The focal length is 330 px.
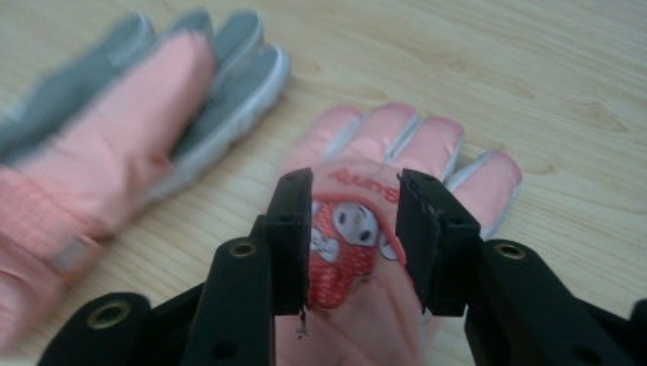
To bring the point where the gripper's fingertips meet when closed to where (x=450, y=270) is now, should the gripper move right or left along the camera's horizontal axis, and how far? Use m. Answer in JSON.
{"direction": "right", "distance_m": 0.022}

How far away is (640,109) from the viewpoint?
24.6 cm

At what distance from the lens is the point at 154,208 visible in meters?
0.173

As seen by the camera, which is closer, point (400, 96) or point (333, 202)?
point (333, 202)

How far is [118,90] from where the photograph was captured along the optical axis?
14.6cm

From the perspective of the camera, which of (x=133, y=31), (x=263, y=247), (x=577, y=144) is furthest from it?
(x=577, y=144)

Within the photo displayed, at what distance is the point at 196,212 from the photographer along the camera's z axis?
175 mm

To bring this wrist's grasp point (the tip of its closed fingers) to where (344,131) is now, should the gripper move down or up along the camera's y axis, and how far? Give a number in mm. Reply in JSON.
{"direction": "up", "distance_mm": 37}

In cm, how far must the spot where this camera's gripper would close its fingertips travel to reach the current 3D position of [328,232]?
3.6

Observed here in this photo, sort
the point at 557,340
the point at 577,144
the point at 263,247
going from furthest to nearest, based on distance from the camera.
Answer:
1. the point at 577,144
2. the point at 263,247
3. the point at 557,340

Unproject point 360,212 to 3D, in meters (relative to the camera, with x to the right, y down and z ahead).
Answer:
(0.017, 0.013, 0.147)

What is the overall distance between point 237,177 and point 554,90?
9.42 inches

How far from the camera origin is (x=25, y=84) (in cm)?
20.0

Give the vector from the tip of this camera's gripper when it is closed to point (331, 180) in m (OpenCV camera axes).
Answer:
(-0.004, -0.010, 0.045)

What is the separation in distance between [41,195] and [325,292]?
0.123m

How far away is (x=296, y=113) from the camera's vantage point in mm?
211

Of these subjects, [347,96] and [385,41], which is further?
[385,41]

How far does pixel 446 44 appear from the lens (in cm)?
25.8

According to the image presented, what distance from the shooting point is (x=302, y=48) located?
24.0 cm

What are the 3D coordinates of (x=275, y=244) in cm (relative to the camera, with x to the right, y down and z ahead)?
(-1.1, 1.4, 7.7)

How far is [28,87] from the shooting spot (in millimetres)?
199

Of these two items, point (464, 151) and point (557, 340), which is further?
point (464, 151)

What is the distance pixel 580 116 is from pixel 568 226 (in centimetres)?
9.4

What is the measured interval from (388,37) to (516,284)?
235 mm

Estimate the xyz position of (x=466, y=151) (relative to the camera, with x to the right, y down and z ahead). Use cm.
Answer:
(9.2, -2.1, 21.1)

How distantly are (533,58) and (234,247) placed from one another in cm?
28.9

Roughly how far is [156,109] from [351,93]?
4.93 inches
